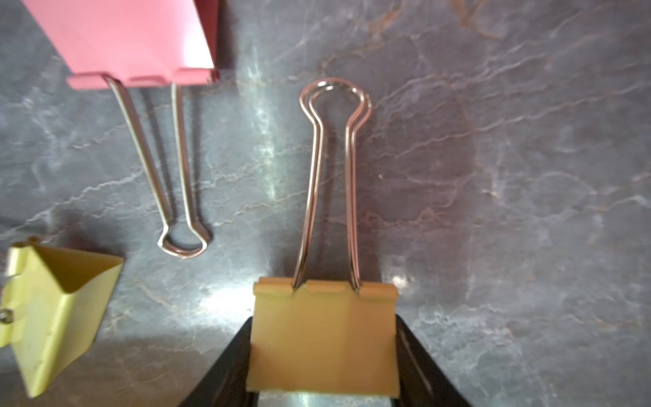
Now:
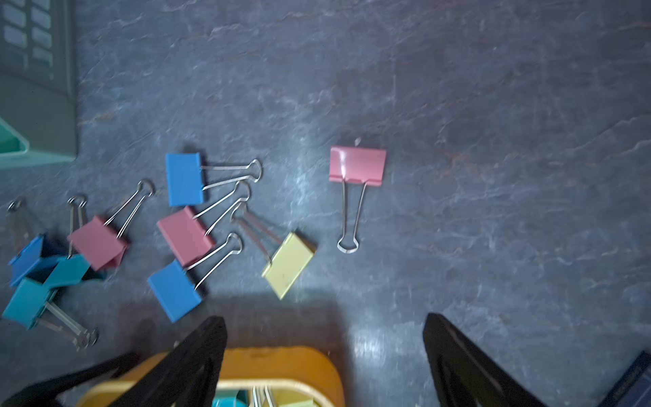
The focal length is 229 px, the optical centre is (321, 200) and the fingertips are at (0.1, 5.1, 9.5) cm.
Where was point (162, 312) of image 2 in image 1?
out of view
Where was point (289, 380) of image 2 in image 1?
out of view
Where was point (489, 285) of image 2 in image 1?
[490, 274]
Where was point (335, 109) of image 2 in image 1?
out of view
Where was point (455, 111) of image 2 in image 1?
out of view
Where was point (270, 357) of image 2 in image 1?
out of view
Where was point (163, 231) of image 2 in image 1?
out of view
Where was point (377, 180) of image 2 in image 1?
[198, 71]
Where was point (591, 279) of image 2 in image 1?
out of view
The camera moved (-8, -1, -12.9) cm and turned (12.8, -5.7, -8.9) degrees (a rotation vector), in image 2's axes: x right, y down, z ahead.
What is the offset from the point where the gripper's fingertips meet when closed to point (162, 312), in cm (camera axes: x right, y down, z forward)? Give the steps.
Match in image 1: out of view, so can't triangulate
Depth ~ 26.0 cm
Right of the camera ~ -18.1 cm
Down from the camera ~ 11.8 cm
Offset = (right, down, depth) - fingertips = (-18.1, 11.8, 26.0) - (0.1, 5.1, 9.5) = (-18.2, 6.7, 16.5) cm
Between the fingers? no
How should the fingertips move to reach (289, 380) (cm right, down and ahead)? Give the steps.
Match in image 1: out of view, so can't triangulate
Depth ~ 17.5 cm
Right of the camera ~ -2.5 cm
Down from the camera ~ 12.9 cm
Offset = (right, down, depth) - fingertips = (-2.5, 12.9, 17.5) - (0.1, 5.1, 9.5) = (-2.6, 7.8, 8.0) cm
Between the fingers? no
